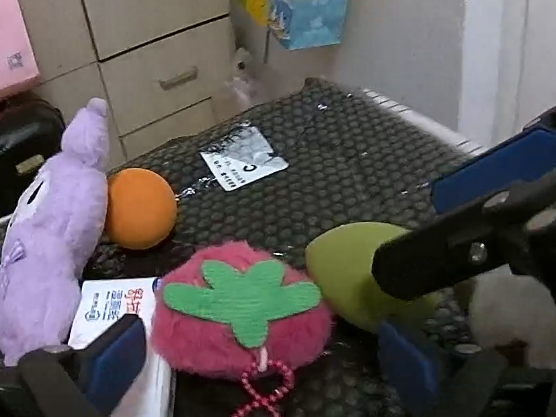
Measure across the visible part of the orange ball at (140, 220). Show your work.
Real span ≈ 4.0 cm
Edges: (139, 250), (144, 169)
Span in pixels = √((144 - 139)² + (250 - 169)²) = 81 px
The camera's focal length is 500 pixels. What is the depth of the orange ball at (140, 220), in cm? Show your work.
Distance from the camera = focal length × real span / span in pixels = 500 × 4.0 / 81 = 24.7 cm
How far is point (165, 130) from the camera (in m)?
1.174
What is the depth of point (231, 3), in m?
1.113
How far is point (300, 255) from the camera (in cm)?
23.5
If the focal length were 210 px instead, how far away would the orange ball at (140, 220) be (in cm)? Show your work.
Distance from the camera = focal length × real span / span in pixels = 210 × 4.0 / 81 = 10.4 cm
